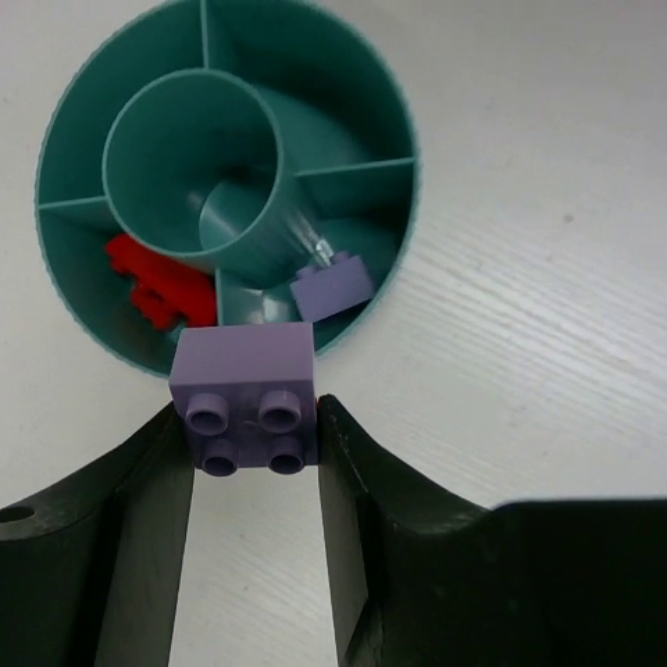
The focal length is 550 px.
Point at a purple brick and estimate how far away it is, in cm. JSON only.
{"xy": [241, 381], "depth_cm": 12.0}
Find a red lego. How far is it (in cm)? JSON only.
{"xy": [170, 291], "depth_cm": 24.2}
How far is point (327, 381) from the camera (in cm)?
28.6
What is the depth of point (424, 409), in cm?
27.5
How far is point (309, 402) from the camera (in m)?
0.125
